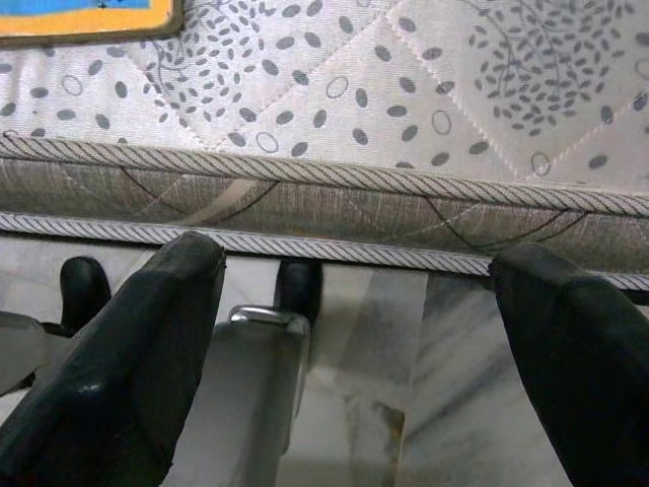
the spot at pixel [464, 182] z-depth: 7.7 in
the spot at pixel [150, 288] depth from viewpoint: 2.7 in
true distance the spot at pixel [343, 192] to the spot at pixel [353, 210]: 0.5 in
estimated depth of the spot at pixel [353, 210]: 8.3 in
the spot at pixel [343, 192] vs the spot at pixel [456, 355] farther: the spot at pixel [456, 355]
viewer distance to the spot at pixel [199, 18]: 7.8 in
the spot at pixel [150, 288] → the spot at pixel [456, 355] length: 25.7 in
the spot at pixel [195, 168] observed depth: 7.9 in
